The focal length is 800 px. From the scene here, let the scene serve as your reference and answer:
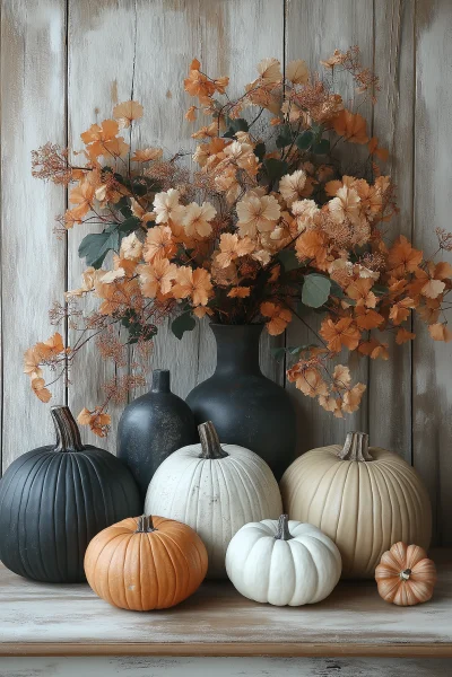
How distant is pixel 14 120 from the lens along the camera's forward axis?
1.54 meters

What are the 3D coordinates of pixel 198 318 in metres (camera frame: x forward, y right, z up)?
(1.58, -0.05, 0.04)

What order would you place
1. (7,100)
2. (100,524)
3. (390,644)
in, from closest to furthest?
1. (390,644)
2. (100,524)
3. (7,100)

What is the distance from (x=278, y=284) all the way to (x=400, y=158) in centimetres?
36

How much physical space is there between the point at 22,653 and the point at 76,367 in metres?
0.61

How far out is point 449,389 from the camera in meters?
1.58

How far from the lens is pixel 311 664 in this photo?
1.14 meters

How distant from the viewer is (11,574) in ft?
4.50

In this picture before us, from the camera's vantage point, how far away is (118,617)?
46.2 inches

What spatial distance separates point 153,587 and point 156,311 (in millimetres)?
515

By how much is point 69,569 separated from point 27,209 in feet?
2.25

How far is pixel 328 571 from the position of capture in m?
1.21

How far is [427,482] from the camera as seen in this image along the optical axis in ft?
5.21

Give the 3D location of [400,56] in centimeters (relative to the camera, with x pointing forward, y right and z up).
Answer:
(154, 33, 54)

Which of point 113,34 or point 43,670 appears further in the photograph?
point 113,34

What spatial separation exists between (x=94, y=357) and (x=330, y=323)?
0.47m

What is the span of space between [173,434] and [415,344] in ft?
1.71

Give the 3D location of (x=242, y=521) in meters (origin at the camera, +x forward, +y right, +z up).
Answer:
(1.29, 0.03, -0.29)

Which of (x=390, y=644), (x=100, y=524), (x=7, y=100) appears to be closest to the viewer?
(x=390, y=644)

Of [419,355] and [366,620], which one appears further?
[419,355]

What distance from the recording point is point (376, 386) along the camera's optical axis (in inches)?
62.1

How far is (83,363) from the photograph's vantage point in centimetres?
157
